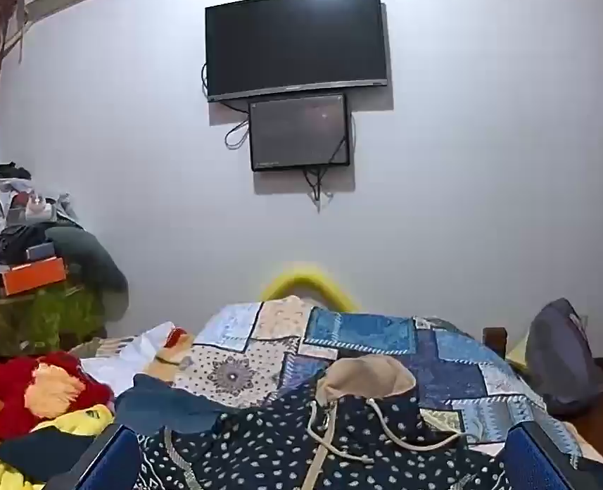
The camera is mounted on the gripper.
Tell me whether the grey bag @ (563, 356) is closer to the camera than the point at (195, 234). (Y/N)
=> Y
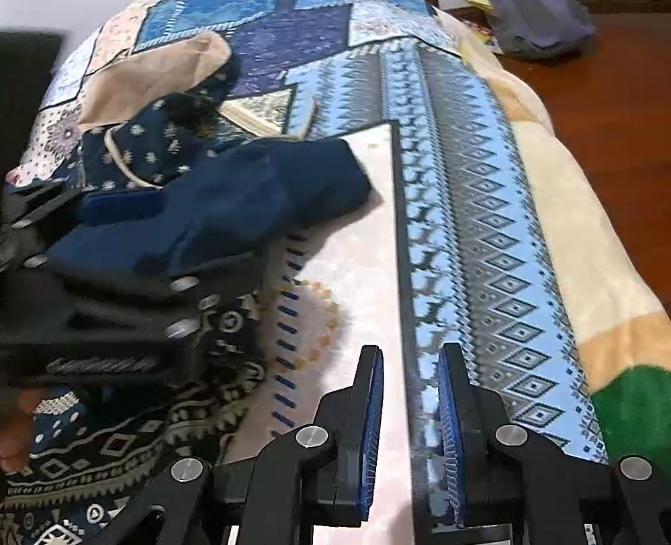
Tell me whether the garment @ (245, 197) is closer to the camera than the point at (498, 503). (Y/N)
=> N
